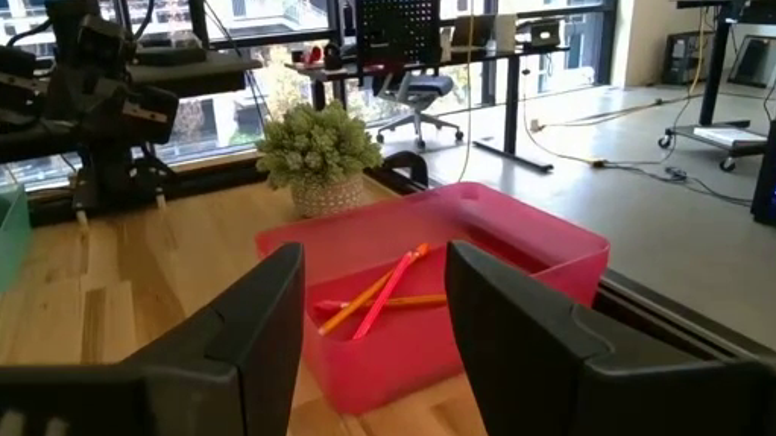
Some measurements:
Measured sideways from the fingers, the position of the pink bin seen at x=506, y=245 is 16.6 cm to the right.
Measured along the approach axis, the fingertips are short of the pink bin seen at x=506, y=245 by 35.4 cm.
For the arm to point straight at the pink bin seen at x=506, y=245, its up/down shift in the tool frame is 18.7 cm down.
